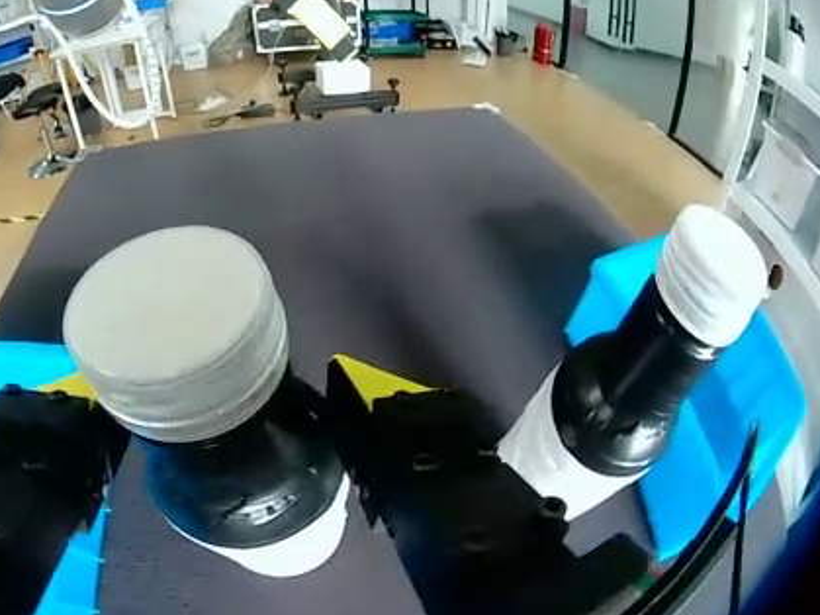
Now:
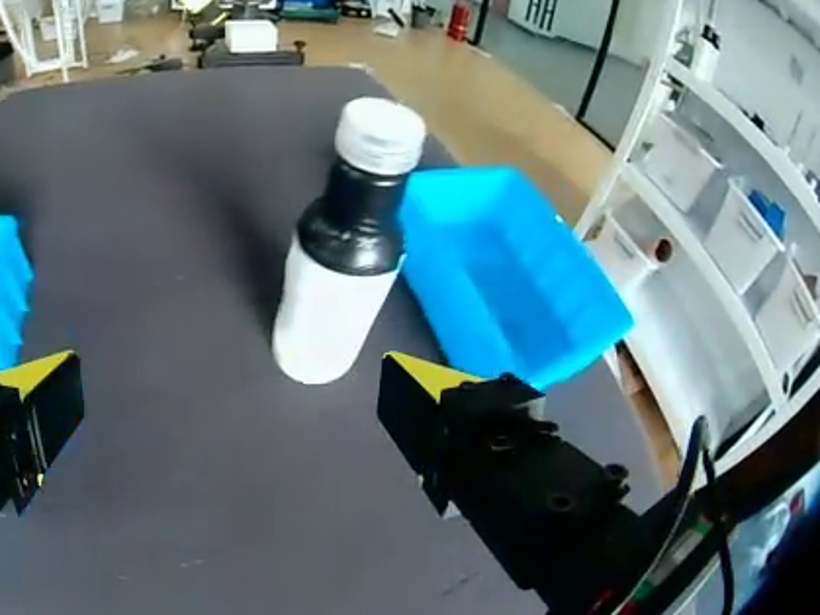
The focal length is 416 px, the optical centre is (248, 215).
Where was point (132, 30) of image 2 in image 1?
[218, 76]
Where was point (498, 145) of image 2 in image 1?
[600, 175]
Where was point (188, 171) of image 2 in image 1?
[322, 257]
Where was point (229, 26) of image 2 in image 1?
[320, 67]
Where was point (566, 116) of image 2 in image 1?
[659, 134]
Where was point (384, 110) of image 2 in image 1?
[715, 231]
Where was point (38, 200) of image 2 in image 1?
hidden
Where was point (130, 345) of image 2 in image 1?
hidden
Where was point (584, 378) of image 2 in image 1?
out of view
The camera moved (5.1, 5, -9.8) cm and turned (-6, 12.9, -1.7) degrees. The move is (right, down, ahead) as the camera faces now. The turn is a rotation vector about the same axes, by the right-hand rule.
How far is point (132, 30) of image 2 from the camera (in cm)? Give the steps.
In image 1: (218, 76)
Lens distortion: too large to triangulate
Depth by eye ≈ 332.3 cm
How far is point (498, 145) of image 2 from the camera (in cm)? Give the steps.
In image 1: (600, 175)
Lens distortion: too large to triangulate
Depth by eye ≈ 210.7 cm
